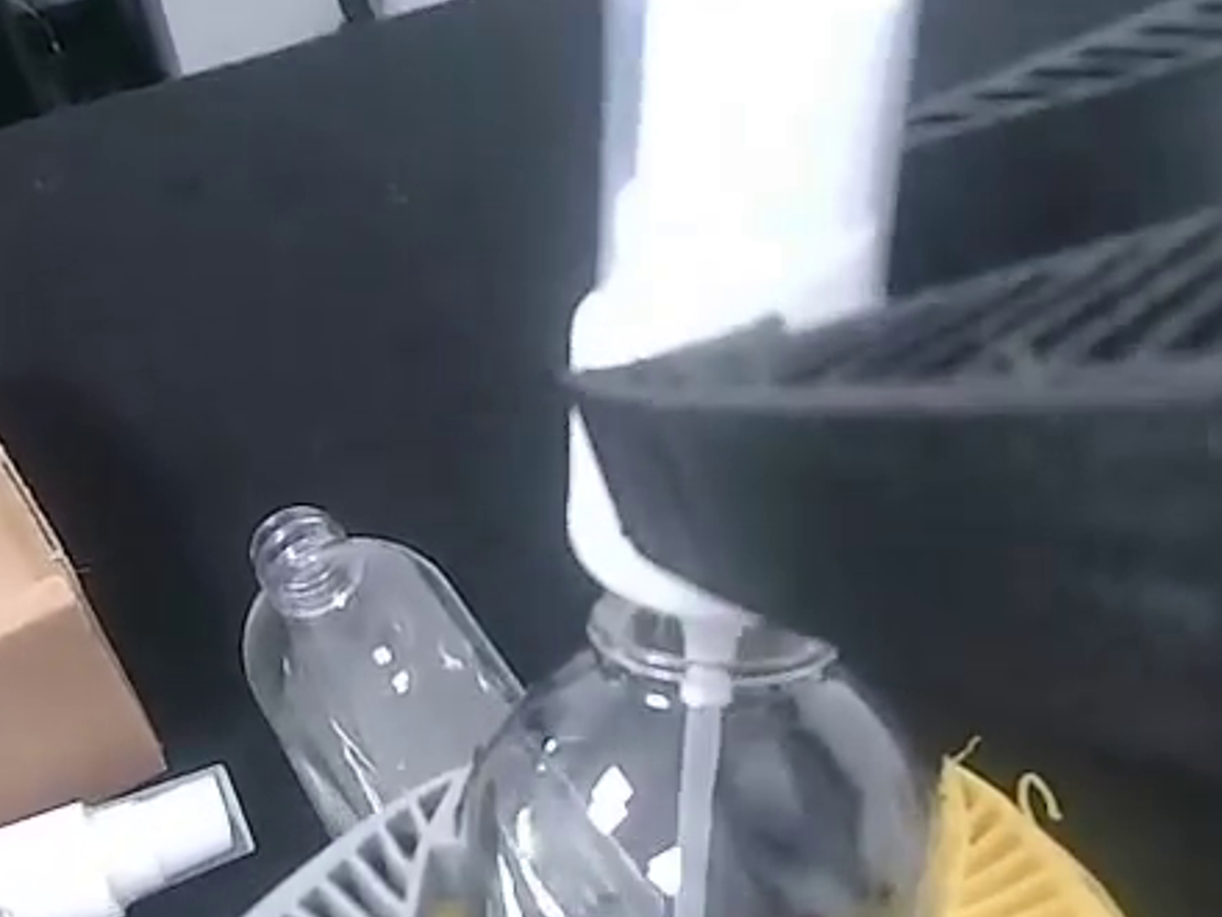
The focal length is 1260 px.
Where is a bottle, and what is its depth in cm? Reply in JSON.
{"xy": [379, 679], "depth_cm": 26.4}
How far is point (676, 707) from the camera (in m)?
0.106
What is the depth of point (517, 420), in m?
0.341
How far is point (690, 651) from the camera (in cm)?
10.6
